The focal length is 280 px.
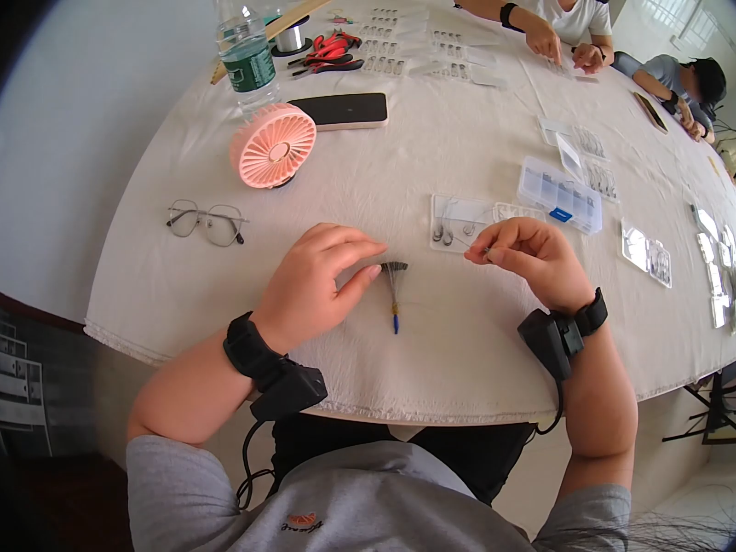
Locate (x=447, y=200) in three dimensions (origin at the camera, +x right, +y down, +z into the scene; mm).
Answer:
(89, -85, 302)

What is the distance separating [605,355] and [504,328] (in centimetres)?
11.1

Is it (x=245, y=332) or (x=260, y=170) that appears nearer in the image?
(x=245, y=332)

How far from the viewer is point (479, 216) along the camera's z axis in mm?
294

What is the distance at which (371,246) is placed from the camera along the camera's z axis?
0.24 meters

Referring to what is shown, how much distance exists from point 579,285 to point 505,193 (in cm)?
15.8

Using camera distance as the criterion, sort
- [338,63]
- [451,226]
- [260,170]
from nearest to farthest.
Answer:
[260,170], [451,226], [338,63]

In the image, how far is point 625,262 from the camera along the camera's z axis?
274mm

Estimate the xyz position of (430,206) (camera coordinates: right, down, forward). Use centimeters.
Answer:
(6.8, -7.7, 30.1)

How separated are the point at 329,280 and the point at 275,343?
0.221 feet

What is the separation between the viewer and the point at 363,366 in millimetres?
252

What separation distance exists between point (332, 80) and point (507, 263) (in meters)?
0.39

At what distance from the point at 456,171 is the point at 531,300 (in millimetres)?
177

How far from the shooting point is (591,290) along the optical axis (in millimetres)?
194

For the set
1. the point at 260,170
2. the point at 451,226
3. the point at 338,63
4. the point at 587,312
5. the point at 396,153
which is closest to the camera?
the point at 587,312

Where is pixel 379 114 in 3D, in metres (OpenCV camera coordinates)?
(0.011, -0.212, 0.329)

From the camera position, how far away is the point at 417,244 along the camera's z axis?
28.9 centimetres

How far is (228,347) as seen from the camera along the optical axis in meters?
0.21

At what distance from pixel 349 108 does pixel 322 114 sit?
3.8 cm

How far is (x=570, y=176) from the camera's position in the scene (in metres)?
0.31

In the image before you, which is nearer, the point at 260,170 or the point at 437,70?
the point at 260,170

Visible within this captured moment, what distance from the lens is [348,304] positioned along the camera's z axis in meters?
0.23

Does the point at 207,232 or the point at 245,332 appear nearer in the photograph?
the point at 245,332
